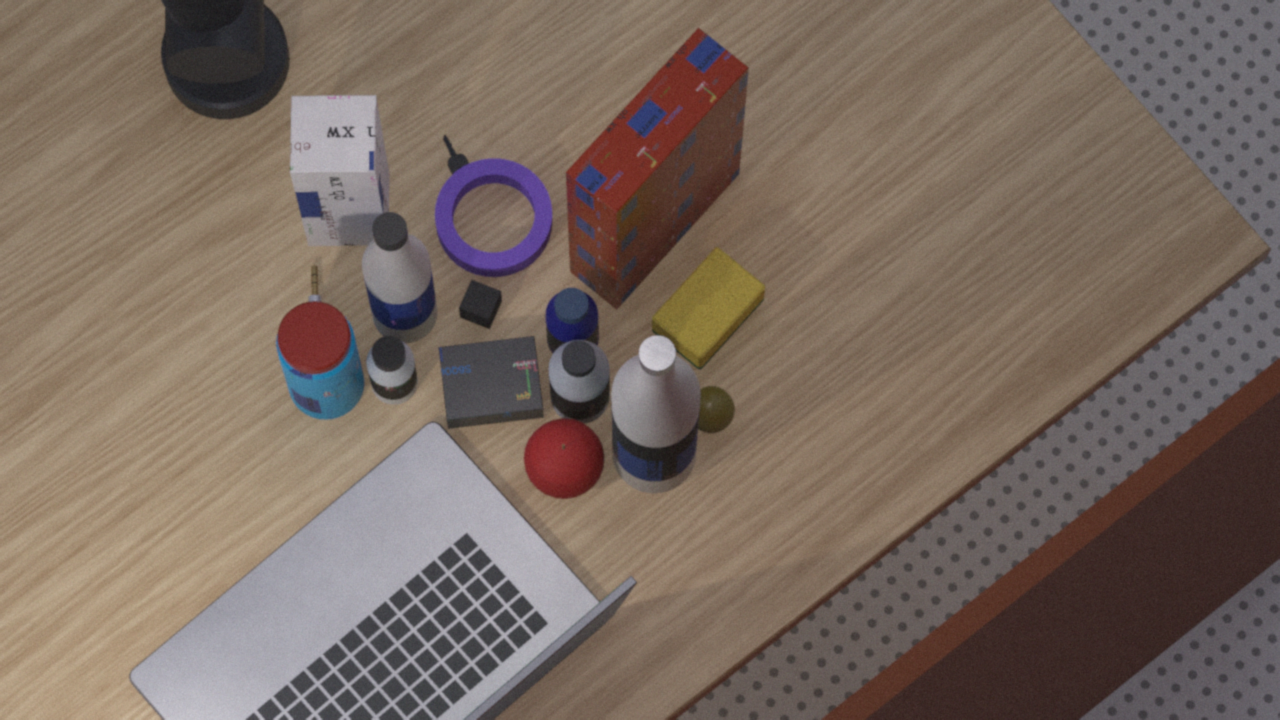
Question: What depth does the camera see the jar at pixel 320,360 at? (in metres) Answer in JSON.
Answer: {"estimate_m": 3.16}

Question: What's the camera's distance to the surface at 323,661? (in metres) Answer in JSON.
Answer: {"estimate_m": 3.22}

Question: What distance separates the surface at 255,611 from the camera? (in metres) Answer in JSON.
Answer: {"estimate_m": 3.23}

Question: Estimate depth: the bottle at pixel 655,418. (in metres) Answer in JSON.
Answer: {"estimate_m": 3.08}

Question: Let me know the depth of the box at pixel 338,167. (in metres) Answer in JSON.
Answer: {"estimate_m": 3.16}

